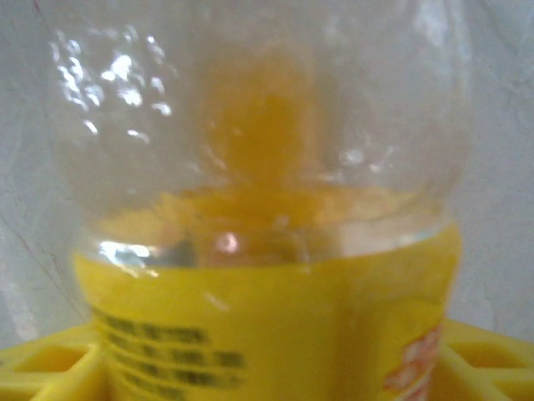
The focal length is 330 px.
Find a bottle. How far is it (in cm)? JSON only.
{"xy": [262, 154], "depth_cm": 8.9}
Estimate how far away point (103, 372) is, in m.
0.066
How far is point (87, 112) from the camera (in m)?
0.080
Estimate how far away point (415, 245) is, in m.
0.105
